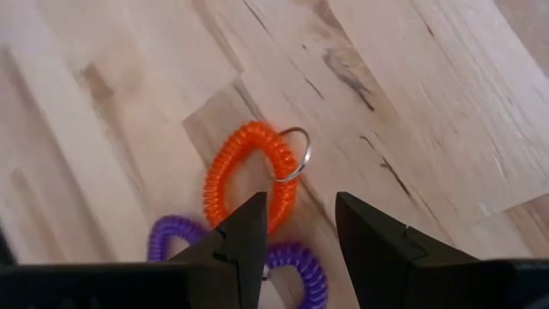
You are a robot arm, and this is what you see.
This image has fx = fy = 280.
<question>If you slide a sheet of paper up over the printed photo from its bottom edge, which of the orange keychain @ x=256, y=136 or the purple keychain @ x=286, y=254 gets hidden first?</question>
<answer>The purple keychain</answer>
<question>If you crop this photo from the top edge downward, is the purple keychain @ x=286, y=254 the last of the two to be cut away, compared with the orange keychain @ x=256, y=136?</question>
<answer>Yes</answer>
